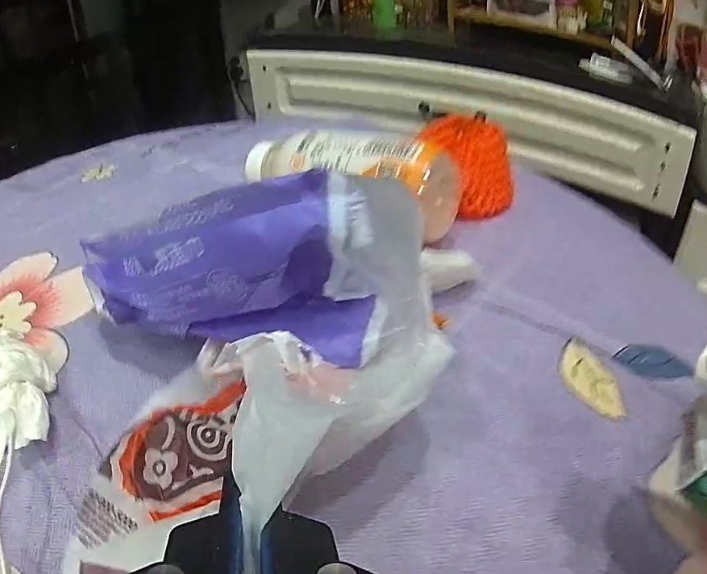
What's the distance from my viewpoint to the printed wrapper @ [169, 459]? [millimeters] It's roughly 105 mm from the lens.
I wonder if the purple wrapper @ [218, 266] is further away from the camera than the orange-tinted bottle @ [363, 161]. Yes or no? no
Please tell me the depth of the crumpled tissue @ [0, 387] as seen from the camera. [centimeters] Looks like 17.3 cm.
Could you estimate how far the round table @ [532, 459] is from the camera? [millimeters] I'd estimate 187 mm.
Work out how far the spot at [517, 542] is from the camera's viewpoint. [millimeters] Around 158 mm.
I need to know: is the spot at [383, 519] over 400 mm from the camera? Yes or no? no
